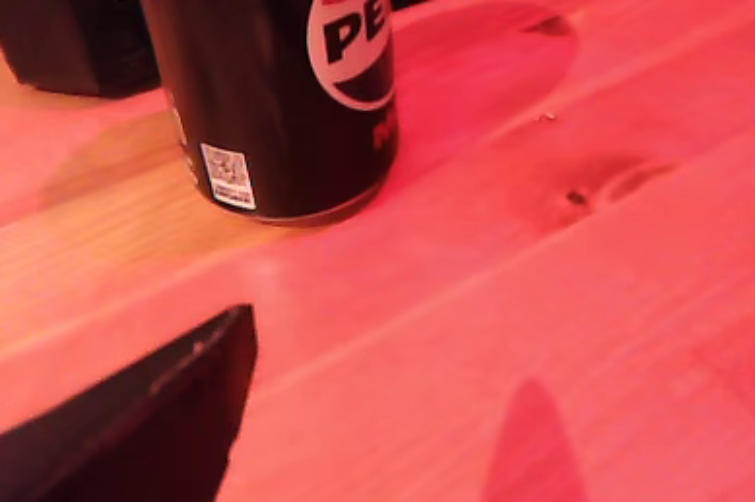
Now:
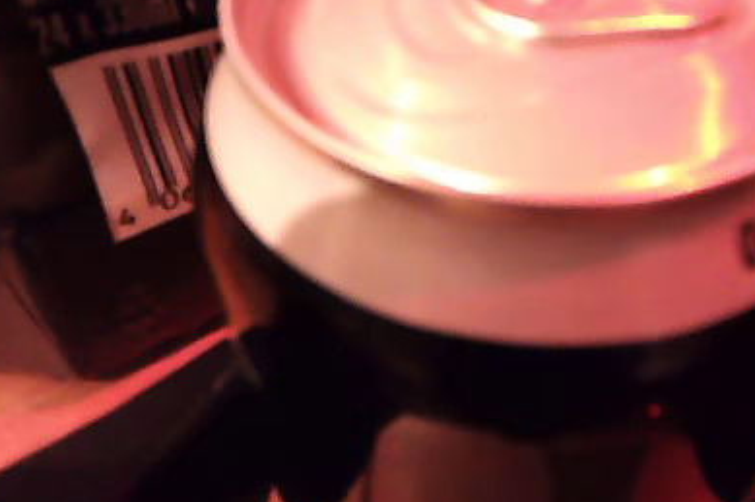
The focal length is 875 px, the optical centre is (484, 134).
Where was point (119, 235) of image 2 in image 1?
out of view
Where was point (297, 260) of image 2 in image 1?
out of view
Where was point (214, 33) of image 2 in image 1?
out of view
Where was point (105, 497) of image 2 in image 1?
on the gripper
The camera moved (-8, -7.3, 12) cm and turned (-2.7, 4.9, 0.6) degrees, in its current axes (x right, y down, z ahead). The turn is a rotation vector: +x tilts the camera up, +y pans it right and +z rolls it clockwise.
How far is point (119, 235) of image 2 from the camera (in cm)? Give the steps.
Same point in image 1: out of view, so can't triangulate
Depth by eye ≈ 14.7 cm
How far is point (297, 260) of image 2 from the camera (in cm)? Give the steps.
Same point in image 1: out of view, so can't triangulate
Depth by eye ≈ 6.5 cm
